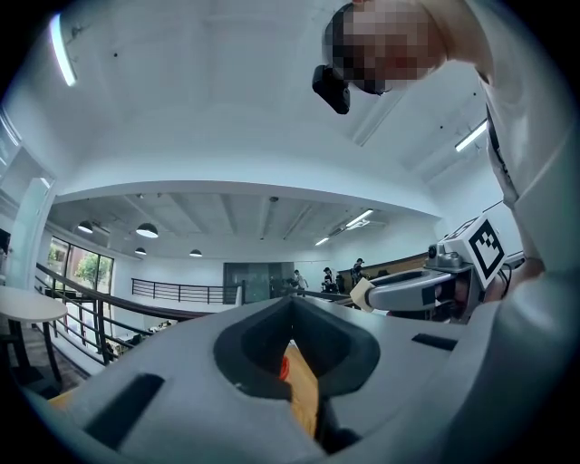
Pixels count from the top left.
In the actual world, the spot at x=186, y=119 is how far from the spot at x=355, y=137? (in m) Roughly 2.856 metres.
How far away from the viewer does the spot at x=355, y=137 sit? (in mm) Roughly 2074 millimetres.
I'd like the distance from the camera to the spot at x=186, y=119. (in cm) Roughly 143.4 centimetres.
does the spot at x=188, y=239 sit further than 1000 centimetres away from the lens No.
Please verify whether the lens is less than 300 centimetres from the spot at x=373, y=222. No.
